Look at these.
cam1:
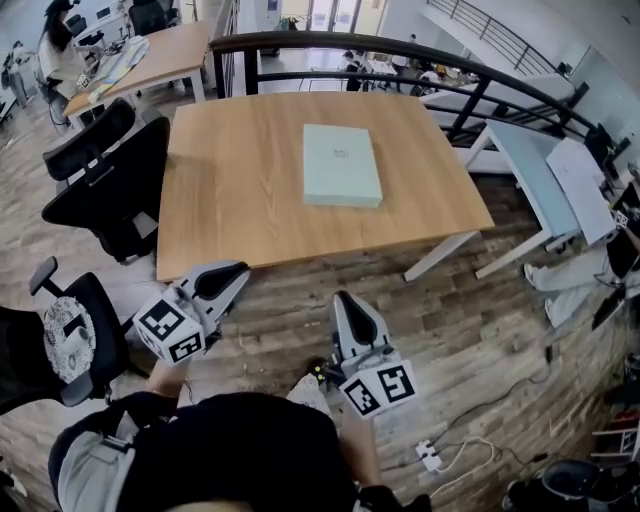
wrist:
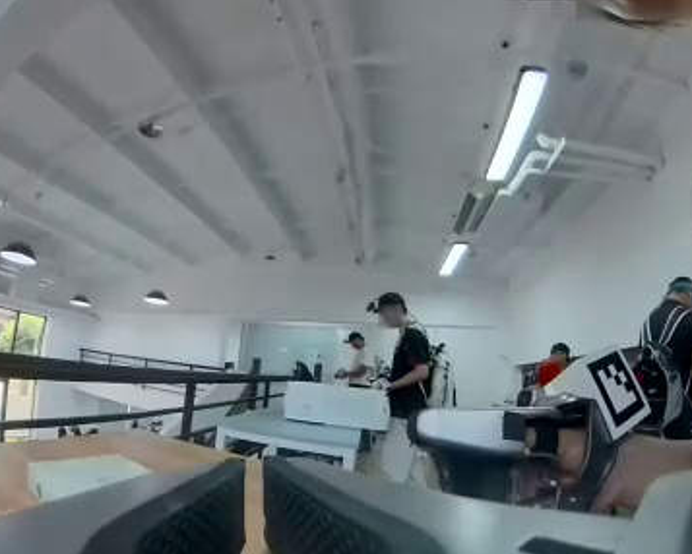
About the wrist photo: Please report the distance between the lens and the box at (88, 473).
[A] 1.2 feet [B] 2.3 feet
[A]
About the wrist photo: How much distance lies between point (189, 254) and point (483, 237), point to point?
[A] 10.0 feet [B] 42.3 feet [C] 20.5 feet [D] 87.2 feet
[C]
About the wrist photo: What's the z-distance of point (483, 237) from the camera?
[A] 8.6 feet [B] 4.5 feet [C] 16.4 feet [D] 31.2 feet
[C]
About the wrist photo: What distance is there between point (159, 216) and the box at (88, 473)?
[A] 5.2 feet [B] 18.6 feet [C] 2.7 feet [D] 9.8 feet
[B]
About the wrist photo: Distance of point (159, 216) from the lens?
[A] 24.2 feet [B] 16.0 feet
[B]
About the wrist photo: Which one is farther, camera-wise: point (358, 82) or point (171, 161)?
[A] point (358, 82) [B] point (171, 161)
[B]
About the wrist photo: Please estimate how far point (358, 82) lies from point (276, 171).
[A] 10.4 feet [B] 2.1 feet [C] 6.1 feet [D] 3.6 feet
[C]
